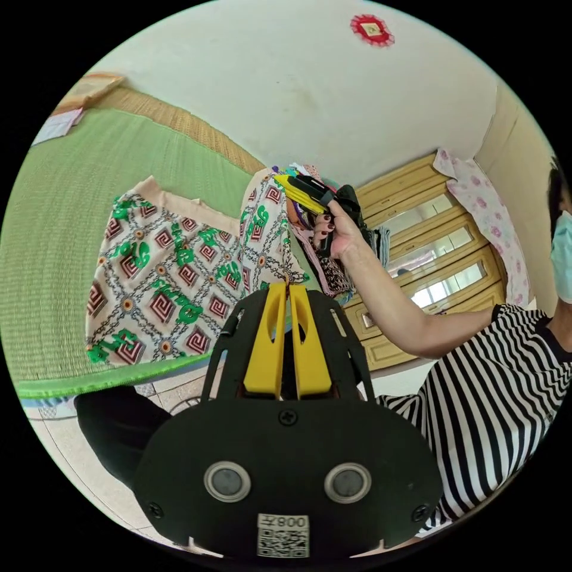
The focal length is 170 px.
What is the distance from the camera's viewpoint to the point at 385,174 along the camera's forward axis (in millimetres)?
1707

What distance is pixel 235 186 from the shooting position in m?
0.761

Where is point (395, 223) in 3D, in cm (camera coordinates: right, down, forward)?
(133.8, -82.3, 174.2)

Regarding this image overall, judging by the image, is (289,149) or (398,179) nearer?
(289,149)

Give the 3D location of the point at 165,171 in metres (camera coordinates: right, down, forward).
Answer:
(-0.434, -0.417, 0.406)

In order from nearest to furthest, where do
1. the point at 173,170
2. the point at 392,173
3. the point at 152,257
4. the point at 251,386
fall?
the point at 251,386 → the point at 152,257 → the point at 173,170 → the point at 392,173

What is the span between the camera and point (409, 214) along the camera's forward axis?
1.636 meters

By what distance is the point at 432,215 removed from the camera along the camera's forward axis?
1472 millimetres

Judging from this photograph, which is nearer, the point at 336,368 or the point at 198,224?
the point at 336,368

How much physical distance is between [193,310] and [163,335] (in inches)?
3.87

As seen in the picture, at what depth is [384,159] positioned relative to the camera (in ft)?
4.774

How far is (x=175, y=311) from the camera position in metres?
0.328

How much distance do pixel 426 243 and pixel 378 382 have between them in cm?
173.0

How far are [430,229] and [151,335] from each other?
2477 mm

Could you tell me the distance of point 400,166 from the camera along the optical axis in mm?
1570

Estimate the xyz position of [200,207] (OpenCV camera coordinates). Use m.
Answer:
(-0.308, -0.290, 0.503)

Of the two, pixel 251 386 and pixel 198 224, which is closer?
pixel 251 386

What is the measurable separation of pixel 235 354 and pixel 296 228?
1.216m

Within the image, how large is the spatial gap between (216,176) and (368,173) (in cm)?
192.5

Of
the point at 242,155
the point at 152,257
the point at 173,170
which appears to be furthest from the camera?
the point at 242,155

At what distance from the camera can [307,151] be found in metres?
1.211

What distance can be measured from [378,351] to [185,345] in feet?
7.063

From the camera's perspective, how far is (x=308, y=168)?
106.4 centimetres
